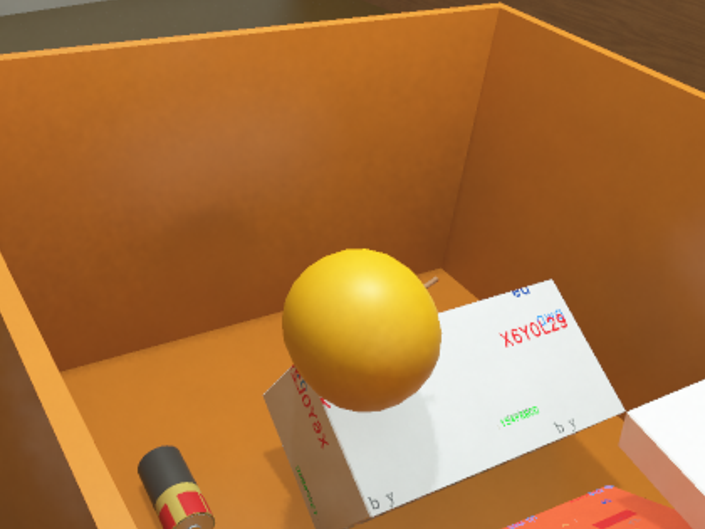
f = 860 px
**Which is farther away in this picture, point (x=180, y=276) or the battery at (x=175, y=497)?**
point (x=180, y=276)

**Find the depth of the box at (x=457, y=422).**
18.3 inches

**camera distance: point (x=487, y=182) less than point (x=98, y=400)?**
no

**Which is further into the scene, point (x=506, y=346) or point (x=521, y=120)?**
point (x=521, y=120)

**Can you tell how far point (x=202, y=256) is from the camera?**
22.3 inches

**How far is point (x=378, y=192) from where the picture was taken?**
24.7 inches

